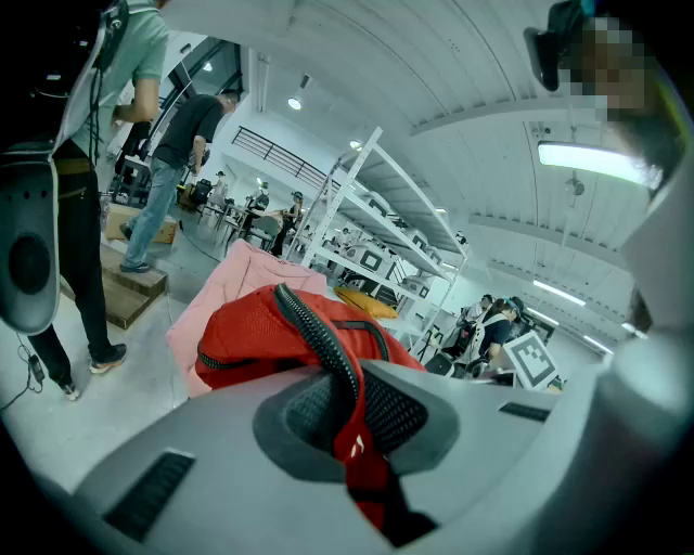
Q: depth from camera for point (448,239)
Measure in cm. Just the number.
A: 177.4
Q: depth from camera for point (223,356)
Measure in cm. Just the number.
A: 10.1
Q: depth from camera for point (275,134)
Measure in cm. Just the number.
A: 462.6
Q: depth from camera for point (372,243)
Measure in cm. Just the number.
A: 143.6
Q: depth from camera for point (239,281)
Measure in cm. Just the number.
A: 82.3
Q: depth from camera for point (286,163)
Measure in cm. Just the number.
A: 524.7
